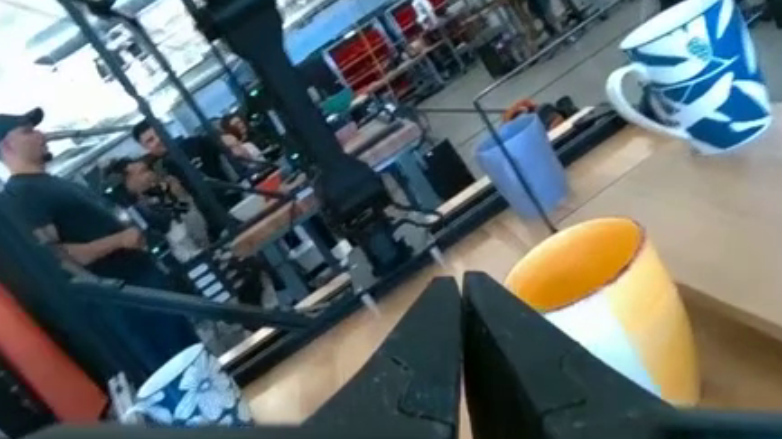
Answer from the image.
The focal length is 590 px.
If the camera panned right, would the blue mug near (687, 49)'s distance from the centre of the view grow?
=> no
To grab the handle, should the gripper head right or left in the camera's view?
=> right
